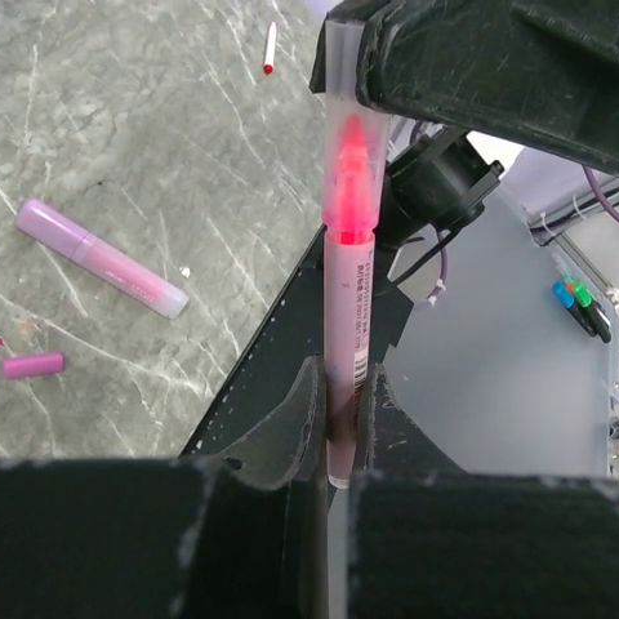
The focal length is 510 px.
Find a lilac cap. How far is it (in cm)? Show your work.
Position in the image: (41, 222)
Edge pixels: (41, 242), (59, 213)
Apparent size = sqrt((59 - 41)^2 + (242 - 213)^2) = 34 px
True size ≈ 2.3 cm
Distance = focal length * true size / apparent size = 510 * 2.3 / 34 = 34.5 cm
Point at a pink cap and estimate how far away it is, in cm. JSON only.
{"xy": [35, 364], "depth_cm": 30.3}
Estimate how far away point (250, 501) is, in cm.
4.3
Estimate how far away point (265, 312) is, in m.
0.43
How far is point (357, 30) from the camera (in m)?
0.09
